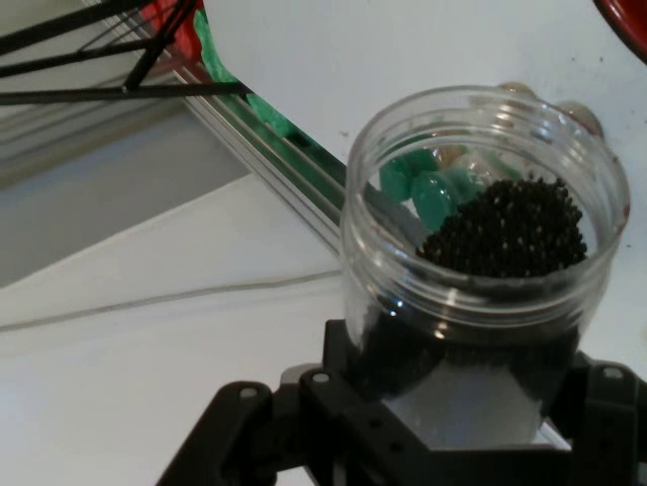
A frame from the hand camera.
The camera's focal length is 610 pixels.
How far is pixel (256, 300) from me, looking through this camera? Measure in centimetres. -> 77.1cm
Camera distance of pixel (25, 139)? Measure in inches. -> 39.4in
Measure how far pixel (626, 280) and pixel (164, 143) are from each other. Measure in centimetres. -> 81.3cm
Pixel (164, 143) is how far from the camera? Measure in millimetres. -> 1023mm
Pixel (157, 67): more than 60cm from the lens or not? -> Yes
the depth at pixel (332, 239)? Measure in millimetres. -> 770mm
